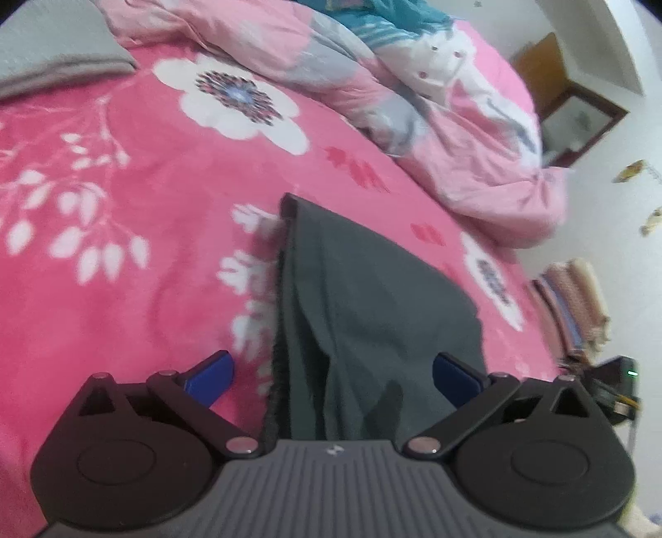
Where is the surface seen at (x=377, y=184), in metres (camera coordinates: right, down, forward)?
(0.068, -0.152, 0.459)

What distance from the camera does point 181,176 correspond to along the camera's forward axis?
0.186 m

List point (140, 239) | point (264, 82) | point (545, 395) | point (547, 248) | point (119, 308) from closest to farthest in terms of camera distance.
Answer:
point (545, 395)
point (119, 308)
point (140, 239)
point (264, 82)
point (547, 248)

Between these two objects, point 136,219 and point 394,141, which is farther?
point 394,141

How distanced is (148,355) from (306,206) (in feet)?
0.404

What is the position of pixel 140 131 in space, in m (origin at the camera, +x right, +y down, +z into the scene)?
(-0.150, -0.117, 0.184)

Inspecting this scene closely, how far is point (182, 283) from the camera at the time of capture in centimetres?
14.1

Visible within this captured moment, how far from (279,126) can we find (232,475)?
0.387 metres

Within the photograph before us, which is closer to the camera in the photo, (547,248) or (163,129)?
(163,129)

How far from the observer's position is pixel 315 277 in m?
0.160

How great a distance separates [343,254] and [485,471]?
0.145m

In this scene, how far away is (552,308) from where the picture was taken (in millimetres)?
773

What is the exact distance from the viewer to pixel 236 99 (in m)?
0.324

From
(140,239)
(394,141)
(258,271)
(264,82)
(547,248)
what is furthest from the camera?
(547,248)

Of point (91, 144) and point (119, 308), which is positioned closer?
point (119, 308)

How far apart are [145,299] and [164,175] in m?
0.101

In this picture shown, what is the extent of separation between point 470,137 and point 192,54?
0.652m

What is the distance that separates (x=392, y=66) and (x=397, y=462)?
793 mm

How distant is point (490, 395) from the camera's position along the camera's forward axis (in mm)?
77

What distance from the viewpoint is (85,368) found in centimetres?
8.6

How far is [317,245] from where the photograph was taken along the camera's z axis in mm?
173

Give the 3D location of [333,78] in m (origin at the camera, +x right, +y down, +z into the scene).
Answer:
(0.000, -0.390, 0.499)

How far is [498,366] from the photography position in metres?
0.366
